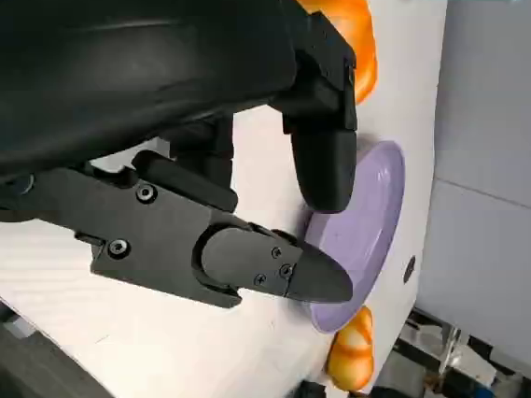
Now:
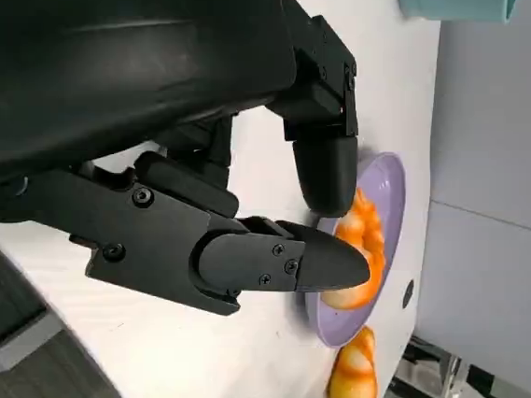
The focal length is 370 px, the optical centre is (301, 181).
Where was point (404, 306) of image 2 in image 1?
[405, 282]
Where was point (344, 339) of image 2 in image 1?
[340, 324]
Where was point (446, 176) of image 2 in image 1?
[450, 155]
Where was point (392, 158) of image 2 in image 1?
[392, 147]
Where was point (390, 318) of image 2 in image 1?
[391, 293]
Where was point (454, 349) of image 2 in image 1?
[454, 322]
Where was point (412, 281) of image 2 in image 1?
[414, 258]
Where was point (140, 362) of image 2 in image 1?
[133, 367]
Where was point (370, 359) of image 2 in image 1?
[367, 337]
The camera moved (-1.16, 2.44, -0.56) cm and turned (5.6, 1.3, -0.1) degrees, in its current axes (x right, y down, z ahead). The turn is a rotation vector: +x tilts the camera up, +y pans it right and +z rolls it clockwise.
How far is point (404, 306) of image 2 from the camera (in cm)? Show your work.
In image 1: (405, 282)
Lens distortion: small
With the camera's turn undone = (405, 282) rotated by (-5.6, -1.3, 0.1) degrees = (399, 321)
Shift in y = 321 - 306 = 15 px
Pixels from centre = 321 - 181 = 140 px
Depth = (focal length * move down - pixels from centre * move ahead) / shift = (370 * 2.44 - 140 * (-0.56)) / 15 = (902.8 - (-78.4)) / 15 = 981.2 / 15 = 65.4 cm
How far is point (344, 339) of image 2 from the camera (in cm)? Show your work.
In image 1: (340, 324)
Lens distortion: small
With the camera's turn undone = (340, 324) rotated by (-5.6, -1.3, 0.1) degrees = (333, 367)
Shift in y = 367 - 339 = 28 px
Pixels from centre = 367 - 181 = 186 px
Depth = (focal length * move down - pixels from centre * move ahead) / shift = (370 * 2.44 - 186 * (-0.56)) / 28 = (902.8 - (-104.16)) / 28 = 1006.96 / 28 = 36.0 cm
